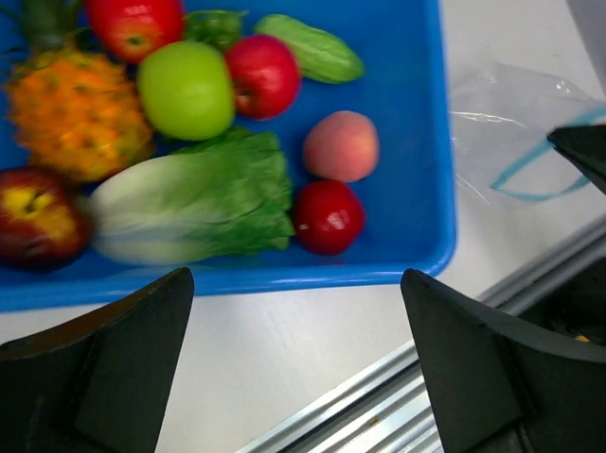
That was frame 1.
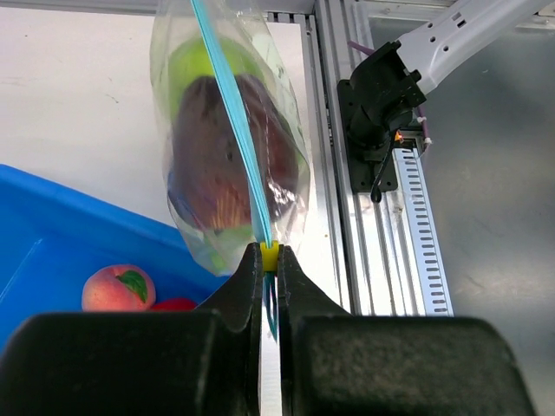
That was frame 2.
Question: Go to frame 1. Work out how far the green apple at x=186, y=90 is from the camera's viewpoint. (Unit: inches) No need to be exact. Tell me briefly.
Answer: 11 inches from the camera.

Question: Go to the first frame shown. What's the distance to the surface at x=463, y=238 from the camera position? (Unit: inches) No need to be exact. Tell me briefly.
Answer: The camera is 19 inches from the surface at x=463, y=238.

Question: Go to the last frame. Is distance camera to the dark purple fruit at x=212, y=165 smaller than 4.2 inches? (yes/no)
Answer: No.

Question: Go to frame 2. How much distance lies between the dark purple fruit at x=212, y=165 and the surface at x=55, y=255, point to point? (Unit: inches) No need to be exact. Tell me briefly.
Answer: Around 14 inches.

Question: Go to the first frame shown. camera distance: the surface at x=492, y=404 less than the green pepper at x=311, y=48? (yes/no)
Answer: Yes.

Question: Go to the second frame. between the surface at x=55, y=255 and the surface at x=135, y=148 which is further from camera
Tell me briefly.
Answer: The surface at x=135, y=148 lies farther out.

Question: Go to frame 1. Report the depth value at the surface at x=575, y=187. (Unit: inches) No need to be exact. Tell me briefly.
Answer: Close to 21 inches.

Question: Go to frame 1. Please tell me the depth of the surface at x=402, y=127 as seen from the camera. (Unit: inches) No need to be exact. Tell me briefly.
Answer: Looks like 15 inches.

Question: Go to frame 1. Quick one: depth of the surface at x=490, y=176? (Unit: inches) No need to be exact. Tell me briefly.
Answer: It's roughly 19 inches from the lens.

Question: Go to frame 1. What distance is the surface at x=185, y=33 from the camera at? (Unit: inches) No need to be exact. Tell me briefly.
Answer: It's 14 inches away.

